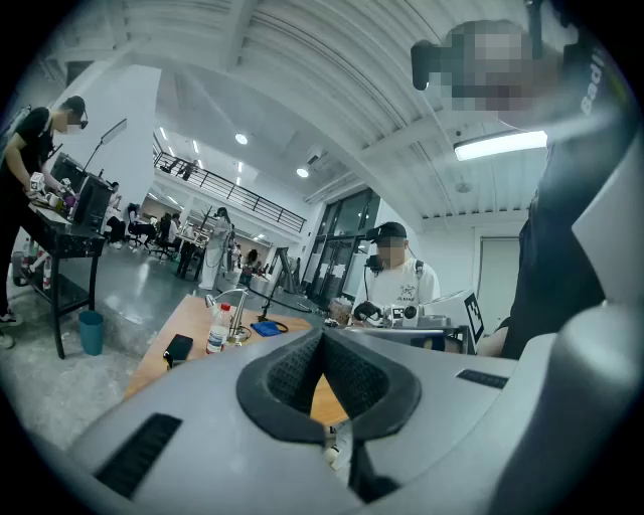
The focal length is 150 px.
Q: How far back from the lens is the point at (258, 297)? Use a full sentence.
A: In this image, the depth of the point at (258, 297) is roughly 3.51 metres.
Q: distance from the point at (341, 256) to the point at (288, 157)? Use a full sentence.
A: The real-world distance between the point at (341, 256) and the point at (288, 157) is approximately 4.14 metres.
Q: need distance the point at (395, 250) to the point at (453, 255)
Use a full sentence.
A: The direct distance between the point at (395, 250) and the point at (453, 255) works out to 2.18 metres.
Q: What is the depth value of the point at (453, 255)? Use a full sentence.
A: The range from the camera to the point at (453, 255) is 2.13 metres.
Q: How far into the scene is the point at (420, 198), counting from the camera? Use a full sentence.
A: The range from the camera to the point at (420, 198) is 2.25 metres.
